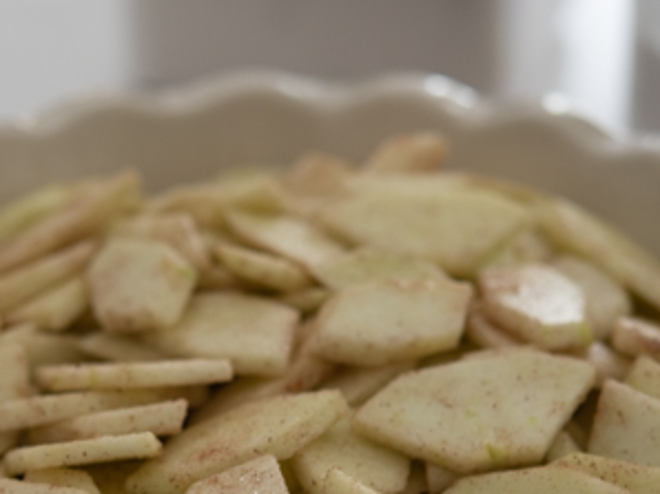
Query: What's your best estimate of how long the apple slice at pixel (479,408) is? Report lengths in meters. Digits only.
Result: 0.054
